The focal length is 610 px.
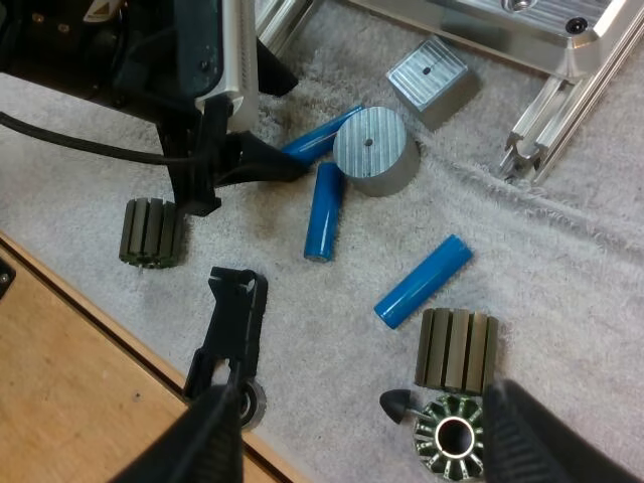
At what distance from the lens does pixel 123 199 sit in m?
0.489

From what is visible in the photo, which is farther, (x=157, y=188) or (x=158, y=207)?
(x=157, y=188)

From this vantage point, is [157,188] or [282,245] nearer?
[282,245]

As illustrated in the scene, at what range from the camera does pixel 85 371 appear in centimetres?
45.0

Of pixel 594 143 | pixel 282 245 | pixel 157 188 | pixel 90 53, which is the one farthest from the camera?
pixel 157 188

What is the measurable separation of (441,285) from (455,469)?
105mm

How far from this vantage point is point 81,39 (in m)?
0.292

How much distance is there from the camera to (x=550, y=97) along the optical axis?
13.70 inches

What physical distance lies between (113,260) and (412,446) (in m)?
0.270

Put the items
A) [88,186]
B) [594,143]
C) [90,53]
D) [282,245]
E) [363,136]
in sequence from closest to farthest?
[90,53] → [594,143] → [363,136] → [282,245] → [88,186]

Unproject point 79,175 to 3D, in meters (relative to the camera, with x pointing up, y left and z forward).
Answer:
(0.064, 0.210, 0.518)

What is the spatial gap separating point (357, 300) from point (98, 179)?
10.24 inches

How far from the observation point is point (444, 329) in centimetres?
32.1

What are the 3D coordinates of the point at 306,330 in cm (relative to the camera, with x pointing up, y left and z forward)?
(-5.0, 1.5, 38.8)

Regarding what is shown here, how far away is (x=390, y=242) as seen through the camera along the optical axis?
1.260ft

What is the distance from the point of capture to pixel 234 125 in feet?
0.931

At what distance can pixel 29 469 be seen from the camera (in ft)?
1.449

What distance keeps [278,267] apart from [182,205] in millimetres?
91

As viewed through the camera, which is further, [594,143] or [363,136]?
[363,136]

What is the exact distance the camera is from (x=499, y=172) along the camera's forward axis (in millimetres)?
367

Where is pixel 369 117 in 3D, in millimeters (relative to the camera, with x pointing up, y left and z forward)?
(85, -25, 387)

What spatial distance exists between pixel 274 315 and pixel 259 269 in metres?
0.036

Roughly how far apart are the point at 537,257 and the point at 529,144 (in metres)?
0.064
